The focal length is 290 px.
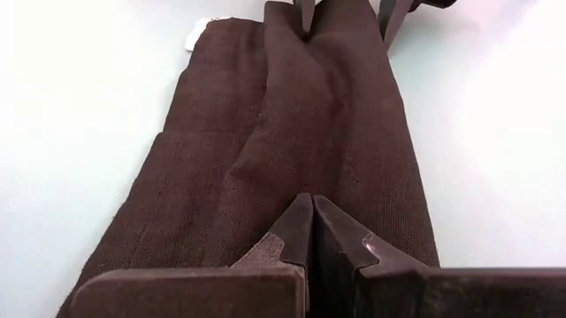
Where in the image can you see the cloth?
(296, 191)

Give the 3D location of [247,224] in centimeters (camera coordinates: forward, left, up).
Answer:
(11.2, 1.5, -2.5)

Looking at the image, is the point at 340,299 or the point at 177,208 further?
the point at 177,208

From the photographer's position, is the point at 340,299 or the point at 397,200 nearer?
the point at 340,299

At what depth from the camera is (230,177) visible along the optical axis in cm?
12.6

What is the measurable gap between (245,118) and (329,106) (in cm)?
4.4

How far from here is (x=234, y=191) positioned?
0.121 m

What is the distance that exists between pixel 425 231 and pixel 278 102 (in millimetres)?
85

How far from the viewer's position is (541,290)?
3.6cm

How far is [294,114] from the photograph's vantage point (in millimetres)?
137

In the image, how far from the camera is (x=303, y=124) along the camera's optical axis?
0.135 metres

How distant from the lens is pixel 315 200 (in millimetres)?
103

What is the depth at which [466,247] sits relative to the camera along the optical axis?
120mm

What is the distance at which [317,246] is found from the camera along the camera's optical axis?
3.53 inches

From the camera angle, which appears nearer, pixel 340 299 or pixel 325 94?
pixel 340 299

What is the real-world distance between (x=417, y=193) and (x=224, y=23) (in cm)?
16.3

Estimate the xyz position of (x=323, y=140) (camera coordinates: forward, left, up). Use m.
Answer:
(0.133, -0.017, 0.009)

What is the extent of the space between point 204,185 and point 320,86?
7.6cm
